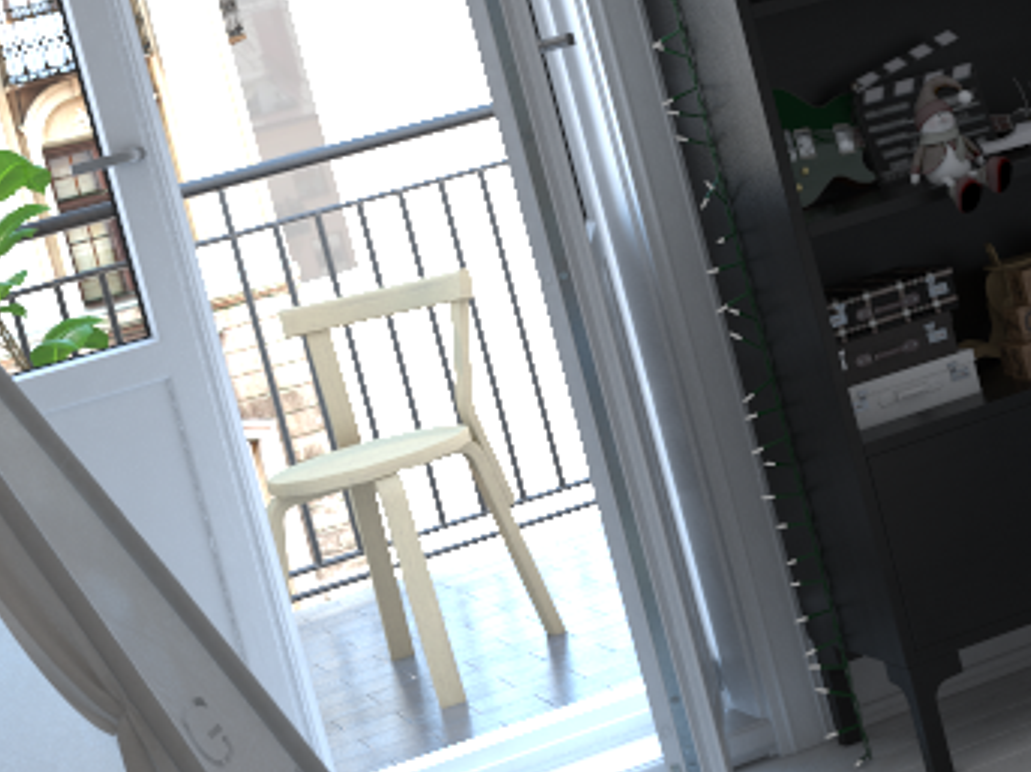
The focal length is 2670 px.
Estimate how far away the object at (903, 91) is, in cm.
390.1
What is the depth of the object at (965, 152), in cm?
362.2
